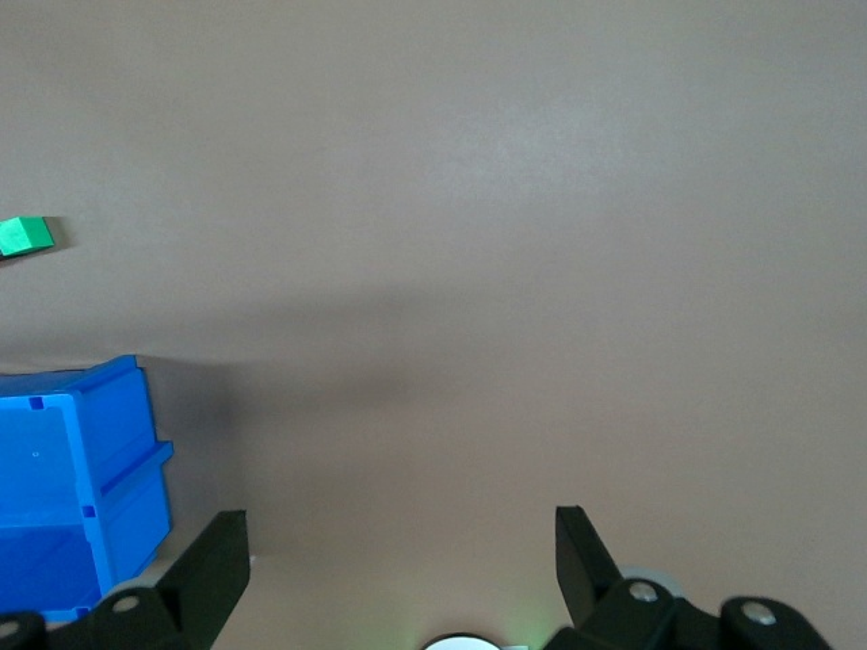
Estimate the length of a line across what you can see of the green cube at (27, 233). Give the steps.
True size ≈ 3.9 cm
Endpoints: (27, 217), (27, 252)
Size in pixels = 252 - 217 = 35 px
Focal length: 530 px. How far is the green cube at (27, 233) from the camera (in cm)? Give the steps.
Depth = focal length * true size / size in pixels = 530 * 3.9 / 35 = 59.1 cm
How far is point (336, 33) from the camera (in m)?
0.554
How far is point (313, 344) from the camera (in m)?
0.629
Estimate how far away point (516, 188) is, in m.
0.583
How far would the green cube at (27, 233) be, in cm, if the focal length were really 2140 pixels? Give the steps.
Depth = focal length * true size / size in pixels = 2140 * 3.9 / 35 = 238.5 cm
